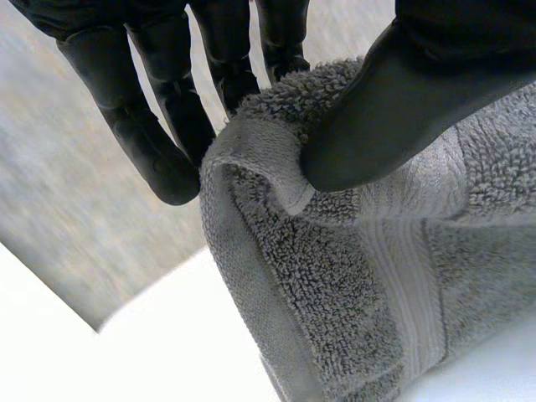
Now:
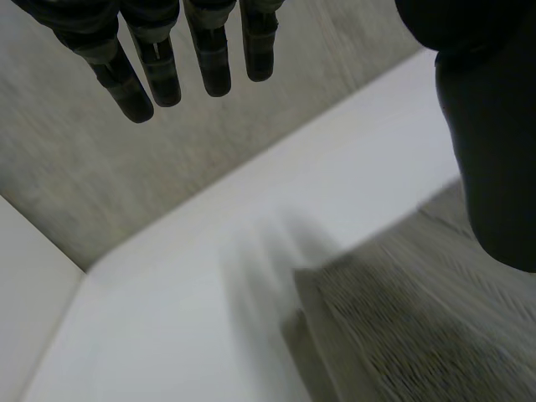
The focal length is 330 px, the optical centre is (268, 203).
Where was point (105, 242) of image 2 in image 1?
[113, 304]
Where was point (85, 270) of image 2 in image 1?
[96, 330]
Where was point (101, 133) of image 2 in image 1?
[113, 216]
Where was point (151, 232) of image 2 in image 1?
[153, 293]
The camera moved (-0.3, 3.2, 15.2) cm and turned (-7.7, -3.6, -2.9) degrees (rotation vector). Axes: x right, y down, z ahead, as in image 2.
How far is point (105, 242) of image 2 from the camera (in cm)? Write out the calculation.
In image 1: (113, 304)
Lens distortion: small
Without the rotation = (113, 304) rotated by (7.7, 3.6, 2.9) degrees = (138, 248)
Shift in x = 138 - 105 = 33 px
Pixels from centre = 138 - 268 = -130 px
Depth = (focal length * move right - pixels from centre * move ahead) / shift = (330 * (-0.3) - (-130) * 15.2) / 33 = (-99 - (-1976)) / 33 = 1877 / 33 = 56.9 cm
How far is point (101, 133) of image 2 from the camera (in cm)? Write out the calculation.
In image 1: (113, 216)
Lens distortion: small
Without the rotation = (113, 216) rotated by (7.7, 3.6, 2.9) degrees = (138, 165)
Shift in x = 138 - 101 = 37 px
Pixels from centre = 138 - 268 = -130 px
Depth = (focal length * move right - pixels from centre * move ahead) / shift = (330 * (-0.3) - (-130) * 15.2) / 37 = (-99 - (-1976)) / 37 = 1877 / 37 = 50.7 cm
